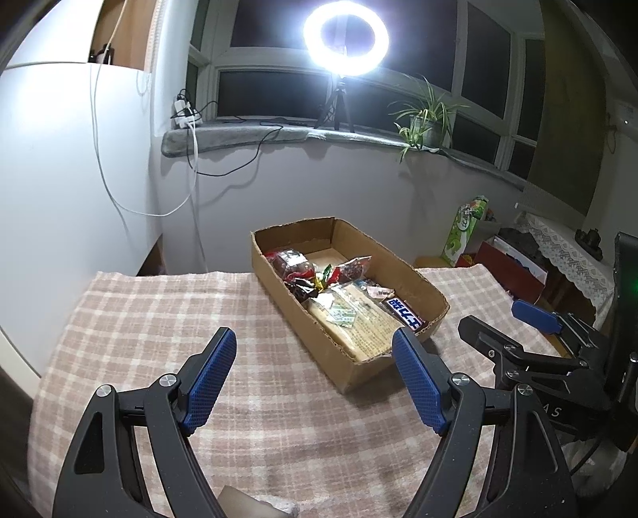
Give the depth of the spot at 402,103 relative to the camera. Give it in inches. 49.6 in
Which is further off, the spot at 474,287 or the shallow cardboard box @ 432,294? the spot at 474,287
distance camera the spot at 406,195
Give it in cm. 80.4 cm
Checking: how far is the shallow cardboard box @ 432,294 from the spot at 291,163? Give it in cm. 55.4 cm
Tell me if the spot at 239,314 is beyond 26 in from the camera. no
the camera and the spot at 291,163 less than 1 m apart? yes
